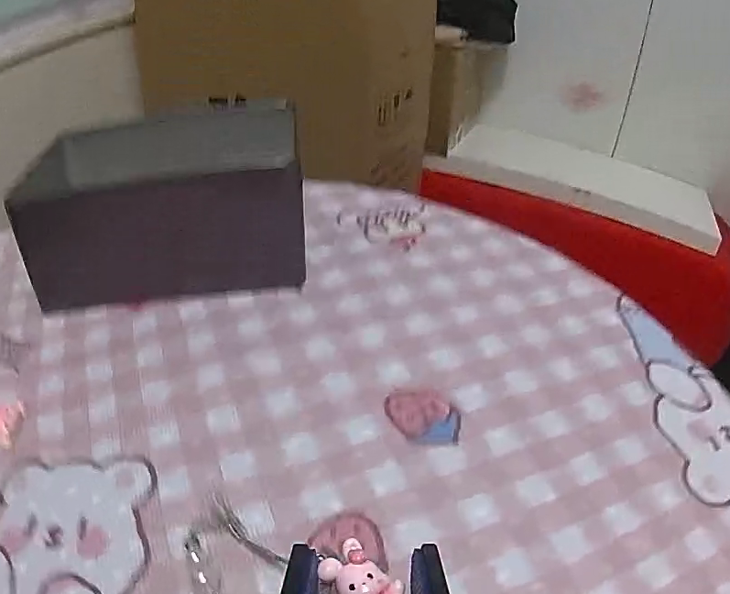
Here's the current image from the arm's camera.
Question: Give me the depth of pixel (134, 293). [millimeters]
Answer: 269 mm

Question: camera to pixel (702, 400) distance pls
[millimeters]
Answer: 229 mm

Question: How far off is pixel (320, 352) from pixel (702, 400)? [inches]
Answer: 7.1 in

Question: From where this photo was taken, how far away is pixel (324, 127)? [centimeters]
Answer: 87.8 cm

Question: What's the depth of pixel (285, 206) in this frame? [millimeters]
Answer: 255 mm

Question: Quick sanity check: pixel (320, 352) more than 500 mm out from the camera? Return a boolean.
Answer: false

